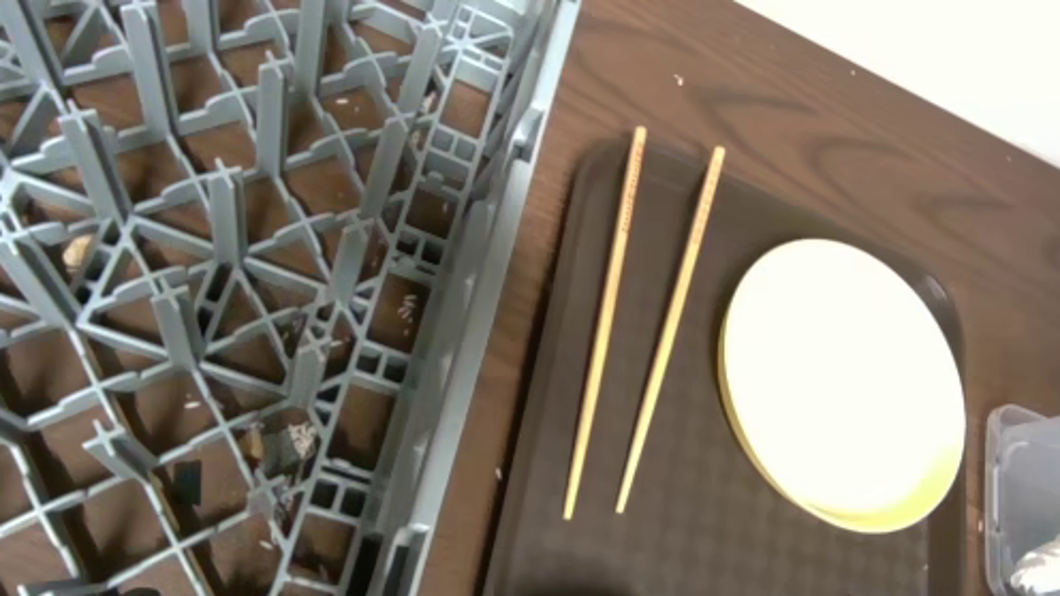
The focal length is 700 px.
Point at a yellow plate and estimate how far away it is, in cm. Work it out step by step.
Position in the image: (838, 374)
Opposite edges: (772, 250), (909, 524)
Apparent span = √((909 - 772)² + (524 - 250)²) = 306 px
Actual span ≈ 18.6 cm
Depth = focal length · actual span / apparent span = 700 · 18.6 / 306 = 42.5 cm
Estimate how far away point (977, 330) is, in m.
0.51
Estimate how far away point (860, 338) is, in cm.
45.6
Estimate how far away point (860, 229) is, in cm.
49.4
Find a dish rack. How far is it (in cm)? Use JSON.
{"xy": [167, 201], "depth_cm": 32.2}
